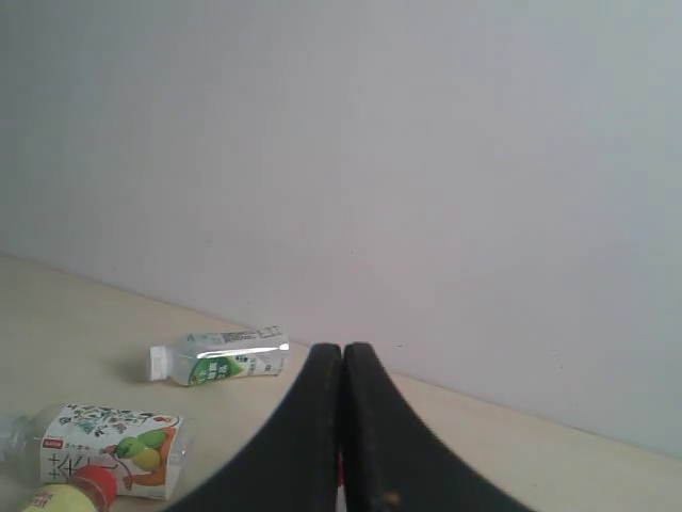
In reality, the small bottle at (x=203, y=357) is 5.6 cm wide.
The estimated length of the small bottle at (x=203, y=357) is 17.3 cm.
